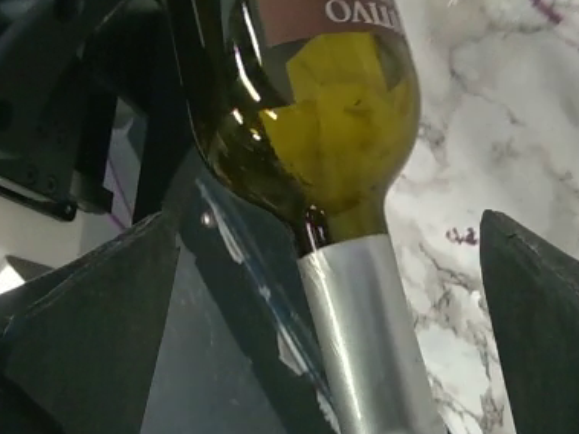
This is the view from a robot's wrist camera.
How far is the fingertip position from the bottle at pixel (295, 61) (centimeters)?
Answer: 4.6 centimeters
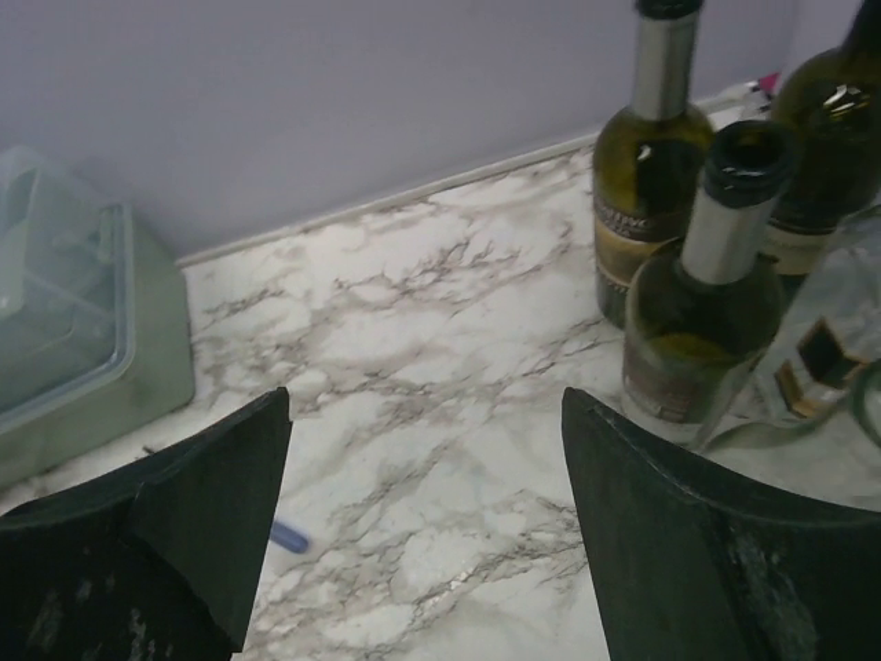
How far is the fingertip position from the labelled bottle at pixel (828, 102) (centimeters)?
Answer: 28.9 centimeters
